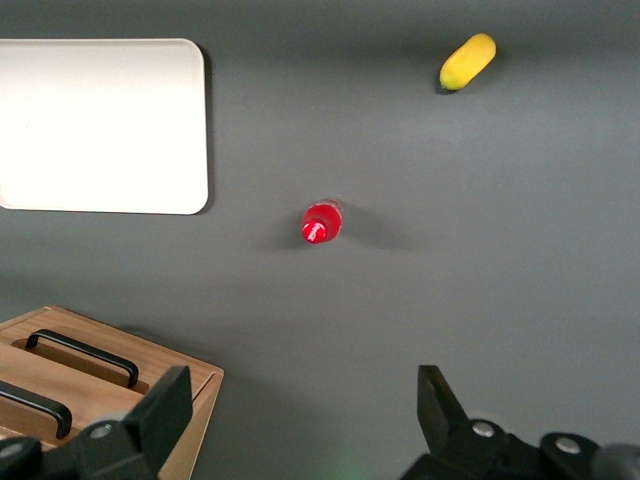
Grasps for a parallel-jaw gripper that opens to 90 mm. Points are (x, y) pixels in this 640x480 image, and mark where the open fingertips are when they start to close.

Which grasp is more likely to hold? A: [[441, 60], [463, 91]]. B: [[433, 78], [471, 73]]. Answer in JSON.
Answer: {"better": "A", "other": "finger_hits_object"}

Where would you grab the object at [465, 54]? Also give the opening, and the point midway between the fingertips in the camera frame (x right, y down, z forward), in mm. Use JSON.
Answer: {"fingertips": [[449, 48], [478, 81]], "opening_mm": 63, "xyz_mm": [197, -248, 541]}

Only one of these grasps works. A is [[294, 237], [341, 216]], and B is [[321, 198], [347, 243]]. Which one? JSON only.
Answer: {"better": "A", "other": "slips"}

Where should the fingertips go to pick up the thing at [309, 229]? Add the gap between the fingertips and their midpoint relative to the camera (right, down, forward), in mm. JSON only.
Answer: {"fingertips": [[289, 210], [347, 241]], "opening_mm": 78, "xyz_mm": [-8, -17, 462]}

